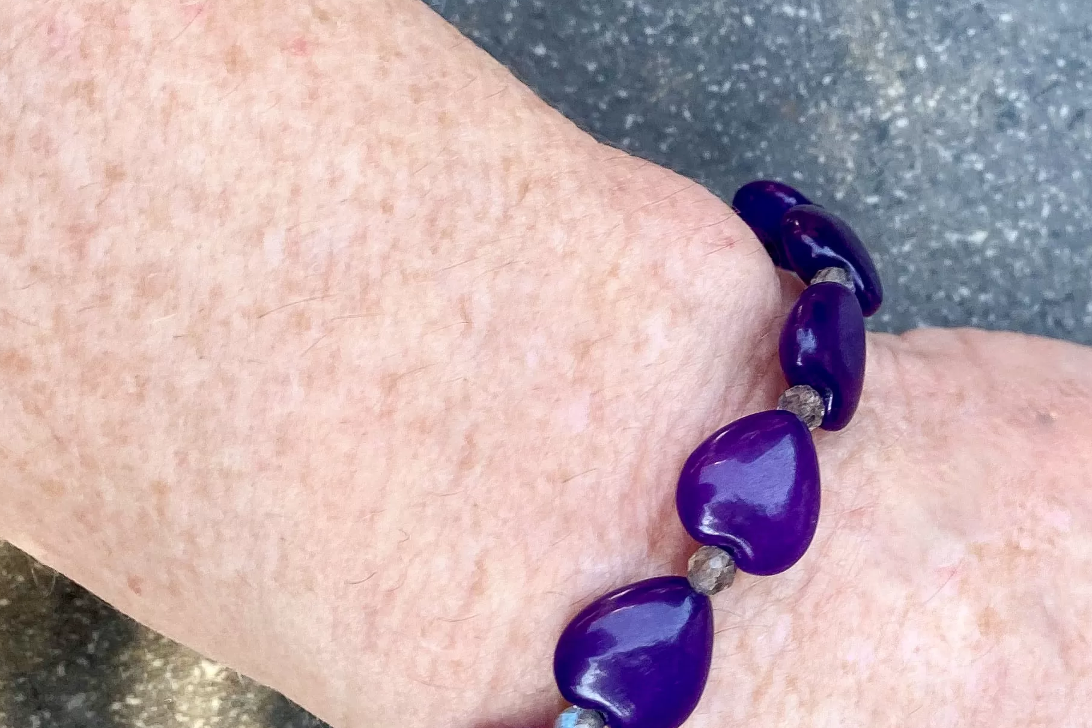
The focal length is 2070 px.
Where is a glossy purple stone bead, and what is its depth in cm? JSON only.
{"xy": [754, 491], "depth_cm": 17.7}
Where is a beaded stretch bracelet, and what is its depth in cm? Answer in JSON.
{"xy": [666, 613], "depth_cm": 17.7}
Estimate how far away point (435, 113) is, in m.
0.181
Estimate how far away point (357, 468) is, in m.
0.178
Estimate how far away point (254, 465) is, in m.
0.178
